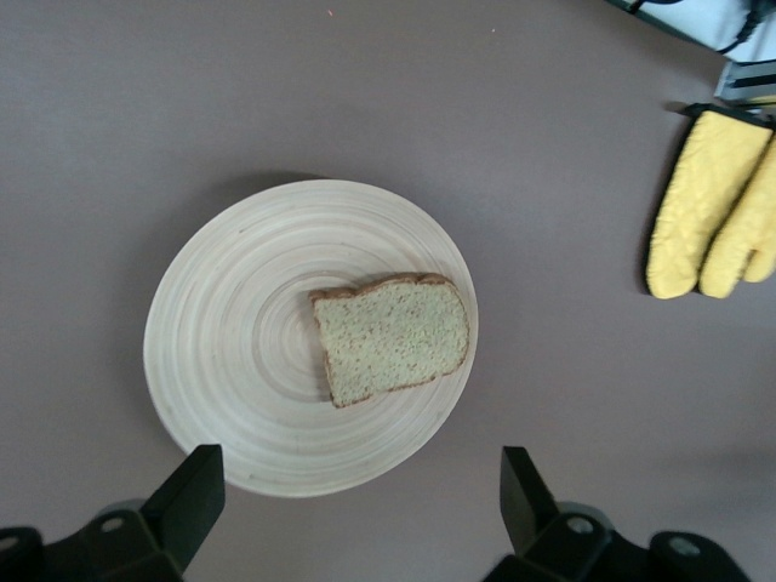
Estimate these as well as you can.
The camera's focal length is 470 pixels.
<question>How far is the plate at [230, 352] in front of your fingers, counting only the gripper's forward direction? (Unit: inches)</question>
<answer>Looks like 10.0 inches.</answer>
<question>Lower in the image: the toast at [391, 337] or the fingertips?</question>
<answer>In the image, the fingertips appear lower than the toast at [391, 337].</answer>
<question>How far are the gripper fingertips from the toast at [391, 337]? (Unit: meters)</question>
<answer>The gap is 0.283 meters.</answer>
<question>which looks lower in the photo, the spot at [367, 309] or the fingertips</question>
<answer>The fingertips are lower in the photo.</answer>
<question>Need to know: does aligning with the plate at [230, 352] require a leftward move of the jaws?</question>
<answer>Yes</answer>
